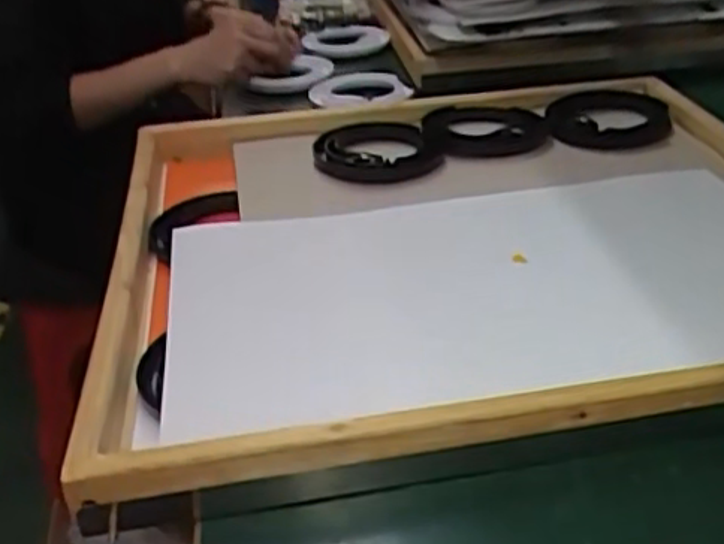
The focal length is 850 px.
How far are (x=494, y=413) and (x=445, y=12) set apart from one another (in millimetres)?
750

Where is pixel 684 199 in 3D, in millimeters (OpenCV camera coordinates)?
(289, -65, 750)

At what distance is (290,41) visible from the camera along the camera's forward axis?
4.451ft

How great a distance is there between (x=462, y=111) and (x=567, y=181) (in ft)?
0.638

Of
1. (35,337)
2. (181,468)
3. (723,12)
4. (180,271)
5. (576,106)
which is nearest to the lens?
(181,468)

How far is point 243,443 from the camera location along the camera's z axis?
0.484 m

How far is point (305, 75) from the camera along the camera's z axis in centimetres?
117.9

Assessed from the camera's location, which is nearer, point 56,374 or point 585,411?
point 585,411

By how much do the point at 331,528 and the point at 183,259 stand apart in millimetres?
386

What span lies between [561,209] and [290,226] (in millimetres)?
248

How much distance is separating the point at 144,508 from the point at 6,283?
1201 millimetres

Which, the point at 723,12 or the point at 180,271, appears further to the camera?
the point at 723,12

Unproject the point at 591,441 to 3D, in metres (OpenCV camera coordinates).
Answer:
(0.140, 0.104, 0.510)

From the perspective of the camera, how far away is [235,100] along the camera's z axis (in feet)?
3.881

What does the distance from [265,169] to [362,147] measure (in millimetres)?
125

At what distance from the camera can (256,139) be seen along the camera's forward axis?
0.937 metres

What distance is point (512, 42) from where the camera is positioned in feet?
3.488

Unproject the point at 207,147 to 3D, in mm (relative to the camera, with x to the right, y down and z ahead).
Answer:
(-167, -135, 923)

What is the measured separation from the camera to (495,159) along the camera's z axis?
0.853 m

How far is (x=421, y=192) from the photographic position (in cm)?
82.5

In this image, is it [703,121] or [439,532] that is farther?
[703,121]

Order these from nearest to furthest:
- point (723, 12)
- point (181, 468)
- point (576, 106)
point (181, 468) < point (576, 106) < point (723, 12)

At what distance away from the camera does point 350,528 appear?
1.683 feet
